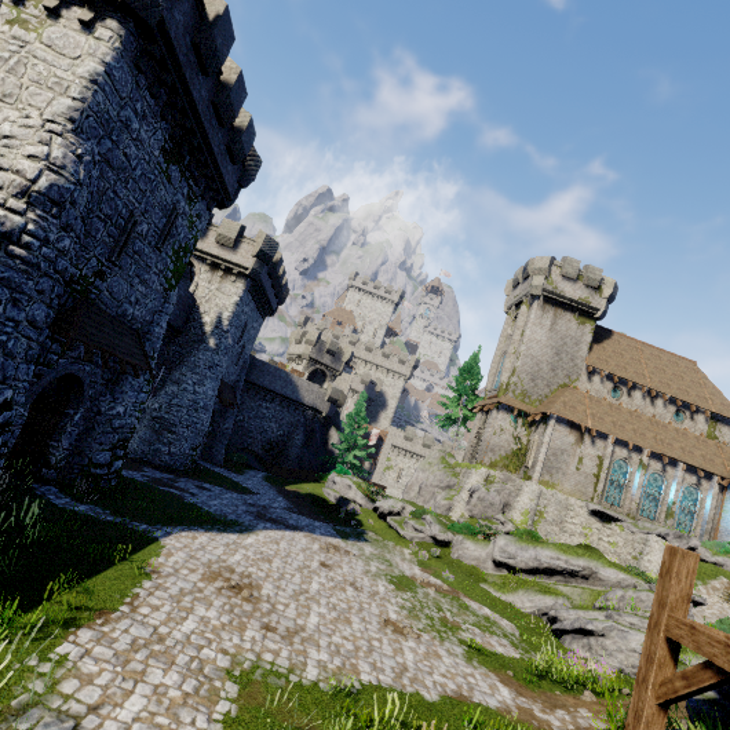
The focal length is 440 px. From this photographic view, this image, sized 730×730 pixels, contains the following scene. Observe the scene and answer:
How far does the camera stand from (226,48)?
15.0 metres

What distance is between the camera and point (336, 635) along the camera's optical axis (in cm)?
1157

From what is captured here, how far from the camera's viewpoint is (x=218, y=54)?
14.7 meters

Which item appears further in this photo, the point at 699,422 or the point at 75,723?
the point at 699,422

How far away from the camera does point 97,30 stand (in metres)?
11.6

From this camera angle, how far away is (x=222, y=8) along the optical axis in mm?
14029

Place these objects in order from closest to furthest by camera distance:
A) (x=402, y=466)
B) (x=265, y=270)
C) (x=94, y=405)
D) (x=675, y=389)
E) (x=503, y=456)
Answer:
(x=94, y=405), (x=265, y=270), (x=503, y=456), (x=675, y=389), (x=402, y=466)

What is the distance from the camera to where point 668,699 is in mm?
6777

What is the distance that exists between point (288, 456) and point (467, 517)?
67.5 ft

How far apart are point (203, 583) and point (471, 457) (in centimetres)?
3354

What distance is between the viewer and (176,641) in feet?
27.9

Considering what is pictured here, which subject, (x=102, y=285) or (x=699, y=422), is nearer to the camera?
(x=102, y=285)

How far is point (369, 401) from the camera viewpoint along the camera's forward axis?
236 feet

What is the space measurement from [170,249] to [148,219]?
2.51m

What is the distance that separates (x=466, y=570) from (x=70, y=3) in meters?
29.2

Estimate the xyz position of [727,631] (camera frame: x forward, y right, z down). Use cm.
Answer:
(1990, 1575, 1160)

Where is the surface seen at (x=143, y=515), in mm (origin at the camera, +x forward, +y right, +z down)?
(16250, -8321, 5658)

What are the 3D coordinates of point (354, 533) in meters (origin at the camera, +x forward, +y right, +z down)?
(26.78, -0.68, 10.23)

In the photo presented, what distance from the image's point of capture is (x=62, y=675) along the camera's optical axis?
21.4 feet

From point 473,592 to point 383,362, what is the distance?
53928 mm

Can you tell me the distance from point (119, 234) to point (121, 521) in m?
9.53

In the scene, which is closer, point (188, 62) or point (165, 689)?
point (165, 689)

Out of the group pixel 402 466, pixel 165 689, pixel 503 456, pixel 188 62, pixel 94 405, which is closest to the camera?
pixel 165 689
